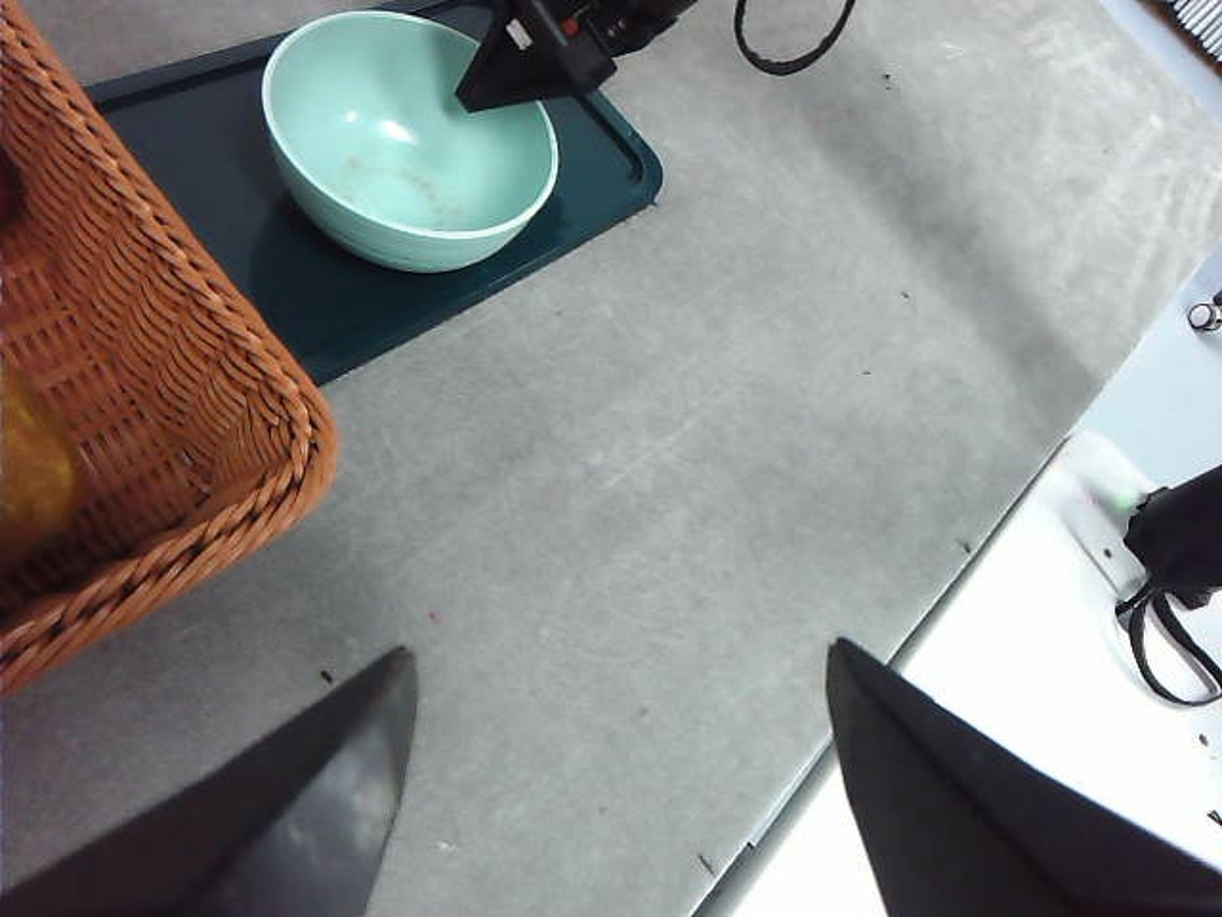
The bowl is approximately 12.0 centimetres in width.
